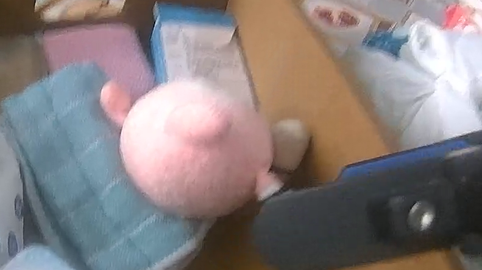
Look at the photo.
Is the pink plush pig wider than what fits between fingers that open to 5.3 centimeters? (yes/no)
Yes
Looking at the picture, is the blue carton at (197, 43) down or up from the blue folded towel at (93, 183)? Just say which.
Up
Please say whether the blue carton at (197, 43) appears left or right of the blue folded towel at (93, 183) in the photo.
Right
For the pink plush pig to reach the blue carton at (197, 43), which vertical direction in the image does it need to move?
Up
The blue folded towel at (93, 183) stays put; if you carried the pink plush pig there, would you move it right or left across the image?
Left
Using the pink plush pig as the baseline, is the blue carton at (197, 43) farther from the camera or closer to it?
Farther
